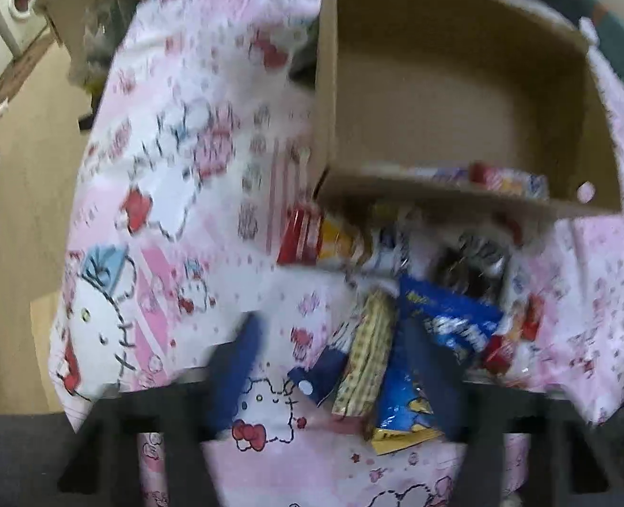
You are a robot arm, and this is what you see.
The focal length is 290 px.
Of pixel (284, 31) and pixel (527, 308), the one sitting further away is pixel (284, 31).
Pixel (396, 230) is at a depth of 20.6 cm.
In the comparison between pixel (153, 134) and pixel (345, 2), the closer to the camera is pixel (345, 2).
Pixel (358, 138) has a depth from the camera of 22.8 cm.
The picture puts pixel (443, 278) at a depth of 20.8 cm.
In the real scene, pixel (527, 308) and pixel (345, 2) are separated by 30.6 cm, point to point.
